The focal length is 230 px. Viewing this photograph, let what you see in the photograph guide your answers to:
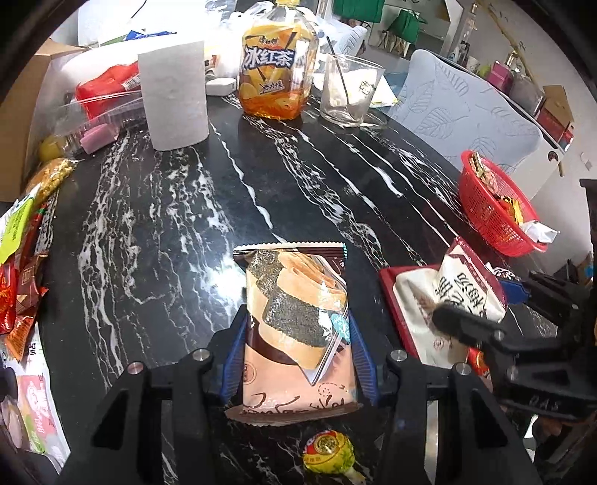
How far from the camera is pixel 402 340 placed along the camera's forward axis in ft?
0.445

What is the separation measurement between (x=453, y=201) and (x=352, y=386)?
10.92 inches

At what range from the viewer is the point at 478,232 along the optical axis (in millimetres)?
218

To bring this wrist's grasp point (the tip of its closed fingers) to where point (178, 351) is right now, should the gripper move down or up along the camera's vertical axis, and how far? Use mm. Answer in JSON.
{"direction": "down", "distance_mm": 25}

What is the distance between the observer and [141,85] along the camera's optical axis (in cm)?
15.1

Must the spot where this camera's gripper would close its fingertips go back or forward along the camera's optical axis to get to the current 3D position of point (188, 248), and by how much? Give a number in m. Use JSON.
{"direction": "forward", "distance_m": 0.027}

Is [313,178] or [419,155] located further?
[419,155]

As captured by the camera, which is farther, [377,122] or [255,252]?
[377,122]

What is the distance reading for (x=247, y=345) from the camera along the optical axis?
0.308 feet

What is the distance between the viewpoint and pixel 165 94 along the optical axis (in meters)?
0.165

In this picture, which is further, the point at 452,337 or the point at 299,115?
the point at 299,115

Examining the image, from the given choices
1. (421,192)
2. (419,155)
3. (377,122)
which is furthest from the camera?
(377,122)

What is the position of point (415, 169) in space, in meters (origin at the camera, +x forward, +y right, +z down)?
(0.274, 0.164, -0.116)

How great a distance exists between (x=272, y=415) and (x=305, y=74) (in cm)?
34.1

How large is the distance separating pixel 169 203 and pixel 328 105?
0.260 metres

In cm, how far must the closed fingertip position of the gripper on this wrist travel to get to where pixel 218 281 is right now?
5.8

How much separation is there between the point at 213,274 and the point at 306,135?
22.0 cm

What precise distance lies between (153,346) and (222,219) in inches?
4.34

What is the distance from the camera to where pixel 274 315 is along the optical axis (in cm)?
10.3

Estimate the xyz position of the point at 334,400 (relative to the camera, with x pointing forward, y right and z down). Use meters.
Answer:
(0.082, 0.016, 0.063)

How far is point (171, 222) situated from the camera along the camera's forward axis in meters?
0.168

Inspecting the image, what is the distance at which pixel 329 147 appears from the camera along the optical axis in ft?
0.859

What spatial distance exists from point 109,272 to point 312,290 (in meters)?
0.155

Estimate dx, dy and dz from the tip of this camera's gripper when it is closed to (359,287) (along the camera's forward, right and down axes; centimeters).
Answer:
(3.0, 4.5, -1.0)

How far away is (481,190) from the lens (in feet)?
0.589

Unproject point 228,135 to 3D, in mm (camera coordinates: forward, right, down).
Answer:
(250, -86, -145)

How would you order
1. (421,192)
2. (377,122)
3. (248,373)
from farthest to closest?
(377,122)
(421,192)
(248,373)
